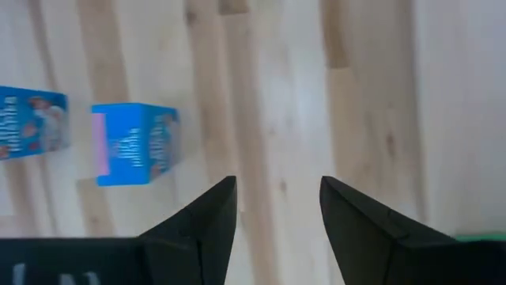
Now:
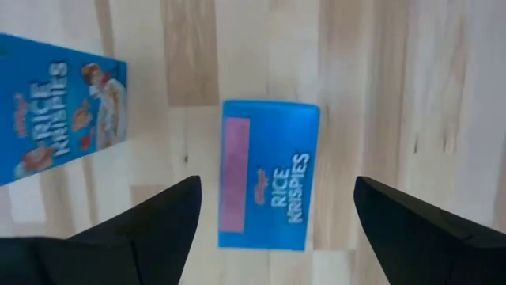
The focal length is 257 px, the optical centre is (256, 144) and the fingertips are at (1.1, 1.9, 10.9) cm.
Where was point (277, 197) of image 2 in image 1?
[123, 152]
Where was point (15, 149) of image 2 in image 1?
out of view
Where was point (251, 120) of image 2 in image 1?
[106, 114]
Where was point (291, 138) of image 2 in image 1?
[127, 120]
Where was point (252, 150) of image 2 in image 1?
[107, 129]
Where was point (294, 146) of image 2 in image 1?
[129, 125]
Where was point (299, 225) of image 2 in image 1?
[139, 167]
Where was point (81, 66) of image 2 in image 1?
[27, 97]
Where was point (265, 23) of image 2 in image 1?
[156, 60]
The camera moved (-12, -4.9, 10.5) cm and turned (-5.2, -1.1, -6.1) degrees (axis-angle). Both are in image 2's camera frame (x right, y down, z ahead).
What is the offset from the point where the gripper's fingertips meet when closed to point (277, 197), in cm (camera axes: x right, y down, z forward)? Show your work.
Same point in image 1: (123, 152)
Lens distortion: small
Without the rotation = (123, 152) rotated by (5.2, 1.1, 6.1) degrees = (130, 115)
Disparity in x = 130 - 277 = -147 px
Pixels from centre = 130 - 256 = -126 px
Depth = (focal length * move right - pixels from centre * move ahead) / disparity = (257 * (-12) - (-126) * 10.5) / (-147) = (-3084 - (-1323)) / (-147) = -1761 / (-147) = 12.0 cm
Right of the camera = (x - centre x) * depth / focal length = (277 - 256) * 12.0 / 257 = 1.0 cm
Down from the camera = (y - centre y) * depth / focal length = (197 - 144) * 12.0 / 257 = 2.5 cm
From the fingertips = (right, down, depth) - fingertips = (1.0, 2.5, 12.0) - (1.1, 1.9, 10.9) = (-0.1, 0.6, 1.1) cm
Between the fingers? maybe
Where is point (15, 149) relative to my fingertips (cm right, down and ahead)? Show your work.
Same point in image 1: out of view, so can't triangulate
Depth by eye: about 12.6 cm
Right of the camera: about -12.0 cm
Down from the camera: about 0.2 cm
From the fingertips = (right, down, depth) - fingertips = (-12.0, 0.2, 12.6) - (1.1, 1.9, 10.9) = (-13.1, -1.7, 1.7) cm
Between the fingers? no
